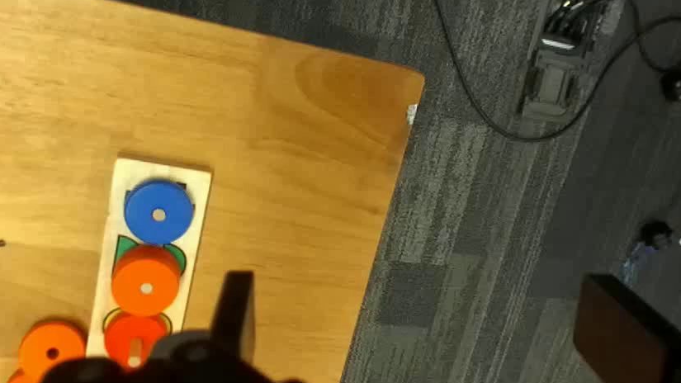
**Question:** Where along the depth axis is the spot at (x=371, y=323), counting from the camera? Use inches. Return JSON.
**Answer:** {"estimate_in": 59.0}

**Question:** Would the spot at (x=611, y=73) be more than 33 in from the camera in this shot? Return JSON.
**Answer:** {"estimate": true}

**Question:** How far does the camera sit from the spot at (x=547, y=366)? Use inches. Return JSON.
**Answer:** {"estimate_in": 67.4}

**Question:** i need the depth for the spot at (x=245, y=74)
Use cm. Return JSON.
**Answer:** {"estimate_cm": 34.8}

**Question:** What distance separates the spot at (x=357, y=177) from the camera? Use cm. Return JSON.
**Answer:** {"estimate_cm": 38.8}

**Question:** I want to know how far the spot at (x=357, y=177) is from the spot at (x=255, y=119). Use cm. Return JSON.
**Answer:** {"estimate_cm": 7.7}

